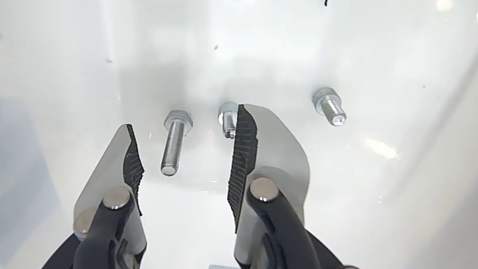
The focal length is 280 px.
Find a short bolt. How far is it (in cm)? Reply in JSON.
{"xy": [226, 119], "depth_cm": 14.7}
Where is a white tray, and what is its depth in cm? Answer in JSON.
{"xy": [45, 28], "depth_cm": 12.8}
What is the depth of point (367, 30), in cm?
11.9
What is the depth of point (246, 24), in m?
0.12
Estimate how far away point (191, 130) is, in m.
0.16
